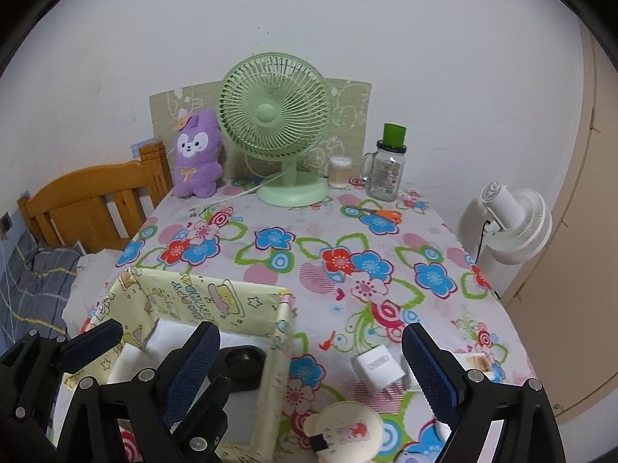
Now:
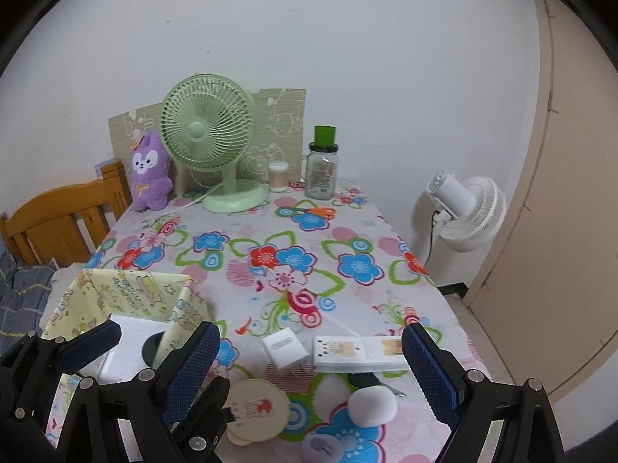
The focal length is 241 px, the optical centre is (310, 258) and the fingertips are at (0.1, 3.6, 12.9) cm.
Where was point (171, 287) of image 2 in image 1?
[257, 300]
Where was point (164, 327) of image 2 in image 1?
[239, 342]
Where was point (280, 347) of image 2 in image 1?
[377, 367]
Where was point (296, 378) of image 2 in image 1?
[388, 397]
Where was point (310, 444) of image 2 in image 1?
out of view
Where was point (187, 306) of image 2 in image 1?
[288, 327]
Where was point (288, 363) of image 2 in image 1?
[386, 383]
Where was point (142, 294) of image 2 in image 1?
[212, 304]
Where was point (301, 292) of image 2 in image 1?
[384, 303]
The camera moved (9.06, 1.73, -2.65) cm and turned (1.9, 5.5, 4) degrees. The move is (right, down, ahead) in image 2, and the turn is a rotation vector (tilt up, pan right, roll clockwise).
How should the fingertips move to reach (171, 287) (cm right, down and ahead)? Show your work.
Same point in image 1: (257, 300)
Lens distortion: too large to triangulate
Depth by eye ≈ 23.9 cm
Right of the camera ≈ -15.8 cm
Down from the camera ≈ 3.2 cm
From the fingertips = (right, down, depth) − fingertips = (-15.8, 3.2, 23.9) − (0.1, 3.6, 12.9) = (-15.9, -0.4, 11.0) cm
Between the fingers? no
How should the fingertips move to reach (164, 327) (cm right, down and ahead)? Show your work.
Same point in image 1: (239, 342)
Lens distortion: too large to triangulate
Depth by eye ≈ 27.5 cm
Right of the camera ≈ -19.8 cm
Down from the camera ≈ 9.4 cm
From the fingertips = (right, down, depth) − fingertips = (-19.8, 9.4, 27.5) − (0.1, 3.6, 12.9) = (-19.9, 5.8, 14.6) cm
Between the fingers? no
